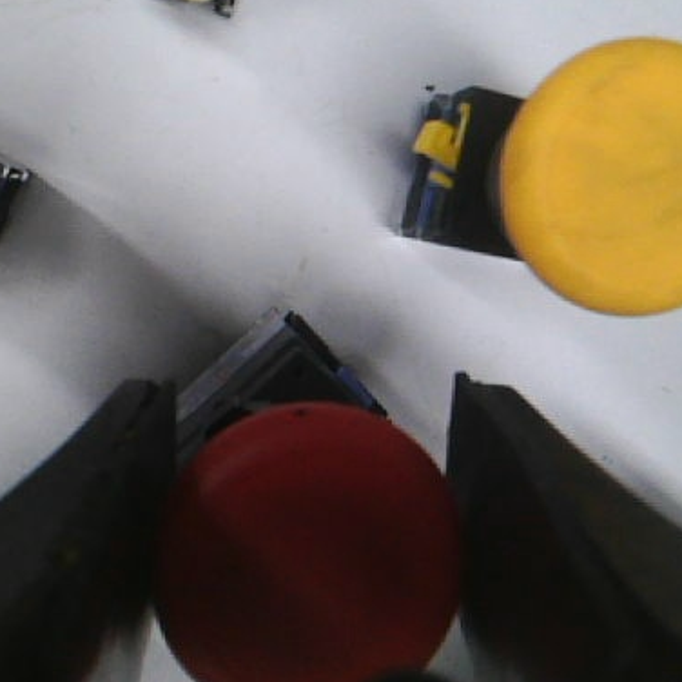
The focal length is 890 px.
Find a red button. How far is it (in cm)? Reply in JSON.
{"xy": [305, 557], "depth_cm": 11.1}
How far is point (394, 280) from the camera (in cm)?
19.4
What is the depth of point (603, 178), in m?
0.120
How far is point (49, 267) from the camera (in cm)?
18.4
